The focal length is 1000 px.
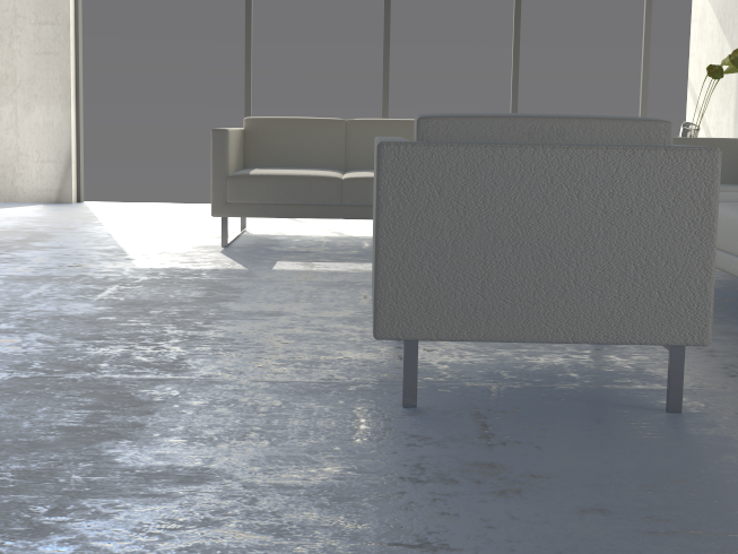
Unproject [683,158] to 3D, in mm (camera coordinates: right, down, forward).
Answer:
(679, -256, 2167)

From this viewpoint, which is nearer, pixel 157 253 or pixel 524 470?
pixel 524 470

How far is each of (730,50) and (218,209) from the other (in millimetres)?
3022

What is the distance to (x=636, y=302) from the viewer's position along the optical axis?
2.21 m

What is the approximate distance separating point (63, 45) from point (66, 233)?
2.31 m

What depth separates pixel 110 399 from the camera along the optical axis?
2278 mm

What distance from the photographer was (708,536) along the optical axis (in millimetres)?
1596

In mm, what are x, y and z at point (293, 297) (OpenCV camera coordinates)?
(-274, 75, 3626)

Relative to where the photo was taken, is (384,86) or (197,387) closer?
(197,387)

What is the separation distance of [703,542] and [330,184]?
11.7 feet

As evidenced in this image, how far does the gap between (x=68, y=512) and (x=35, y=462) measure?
10.4 inches

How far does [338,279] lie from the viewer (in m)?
4.06

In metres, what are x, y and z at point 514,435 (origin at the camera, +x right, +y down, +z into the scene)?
(0.30, 0.33, 2.08)

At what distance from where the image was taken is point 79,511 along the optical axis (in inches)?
64.4

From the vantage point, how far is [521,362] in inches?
107

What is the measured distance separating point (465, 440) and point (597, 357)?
0.87 m

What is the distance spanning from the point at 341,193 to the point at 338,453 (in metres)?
3.13

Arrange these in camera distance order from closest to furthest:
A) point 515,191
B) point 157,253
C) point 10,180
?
point 515,191, point 157,253, point 10,180

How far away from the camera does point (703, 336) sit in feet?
7.30

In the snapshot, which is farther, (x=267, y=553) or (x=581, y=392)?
(x=581, y=392)

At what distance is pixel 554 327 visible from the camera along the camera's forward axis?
222cm

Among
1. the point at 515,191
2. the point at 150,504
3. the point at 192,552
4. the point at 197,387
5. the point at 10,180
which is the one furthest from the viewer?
the point at 10,180

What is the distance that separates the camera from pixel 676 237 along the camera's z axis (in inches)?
86.4
